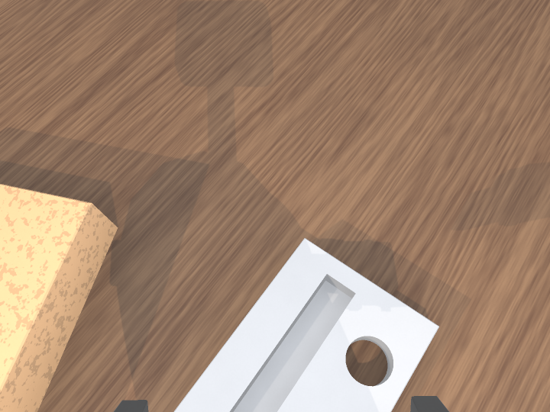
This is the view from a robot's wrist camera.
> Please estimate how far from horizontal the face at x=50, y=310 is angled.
90°
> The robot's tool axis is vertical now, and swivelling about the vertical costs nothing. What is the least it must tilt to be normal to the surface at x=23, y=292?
0°
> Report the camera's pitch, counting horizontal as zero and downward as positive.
64°
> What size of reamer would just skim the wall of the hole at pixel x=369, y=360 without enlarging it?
2.4 cm
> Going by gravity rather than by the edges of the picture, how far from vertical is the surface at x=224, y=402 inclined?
90°
